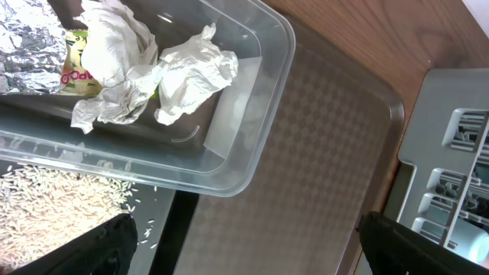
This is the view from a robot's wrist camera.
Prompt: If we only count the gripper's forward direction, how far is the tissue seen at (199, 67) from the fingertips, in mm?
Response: 118 mm.

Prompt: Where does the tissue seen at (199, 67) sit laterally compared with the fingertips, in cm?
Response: Left: 3.4 cm.

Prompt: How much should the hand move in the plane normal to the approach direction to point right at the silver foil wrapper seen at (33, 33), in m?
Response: Left: 0.148 m / up: 0.062 m.

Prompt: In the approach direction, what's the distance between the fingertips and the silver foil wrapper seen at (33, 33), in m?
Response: 0.115 m.

